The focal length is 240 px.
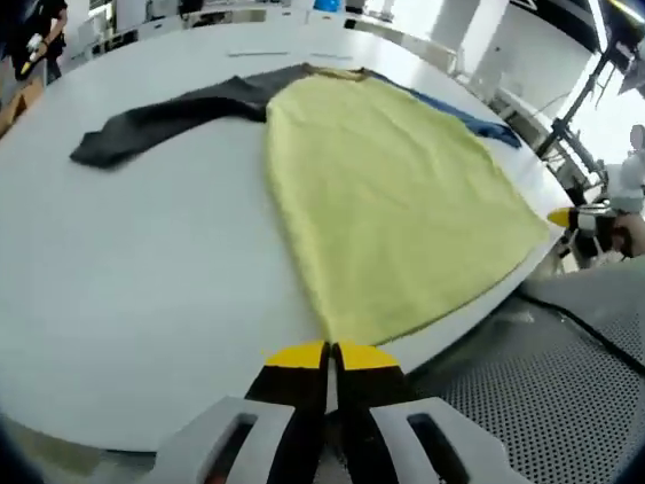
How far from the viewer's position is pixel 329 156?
0.22m

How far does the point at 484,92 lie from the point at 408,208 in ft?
12.11

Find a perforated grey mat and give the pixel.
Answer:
(548, 393)

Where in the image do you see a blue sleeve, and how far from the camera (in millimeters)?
(467,118), 396 millimeters

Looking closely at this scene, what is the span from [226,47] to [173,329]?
589 millimetres

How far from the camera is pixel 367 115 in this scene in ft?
0.92

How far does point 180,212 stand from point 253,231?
0.06 meters

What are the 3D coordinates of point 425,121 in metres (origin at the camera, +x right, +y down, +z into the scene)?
(0.155, -0.182, 0.311)

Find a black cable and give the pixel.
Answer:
(594,334)

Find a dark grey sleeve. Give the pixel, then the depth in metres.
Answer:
(170, 118), 0.213 metres

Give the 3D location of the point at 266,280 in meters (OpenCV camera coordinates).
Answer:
(-0.035, 0.024, 0.147)

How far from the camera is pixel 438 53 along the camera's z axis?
2.16 m

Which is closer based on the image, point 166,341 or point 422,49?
point 166,341

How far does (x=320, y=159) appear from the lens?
213 mm

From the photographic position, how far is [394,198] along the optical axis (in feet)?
0.67

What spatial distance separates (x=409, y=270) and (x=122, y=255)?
0.21 metres

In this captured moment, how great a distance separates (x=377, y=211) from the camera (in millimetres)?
193

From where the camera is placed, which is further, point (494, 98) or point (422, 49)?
point (422, 49)

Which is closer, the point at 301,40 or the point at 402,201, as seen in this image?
the point at 402,201

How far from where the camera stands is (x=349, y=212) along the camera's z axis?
7.34 inches

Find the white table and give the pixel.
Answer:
[101,290]

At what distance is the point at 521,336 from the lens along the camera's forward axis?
141mm
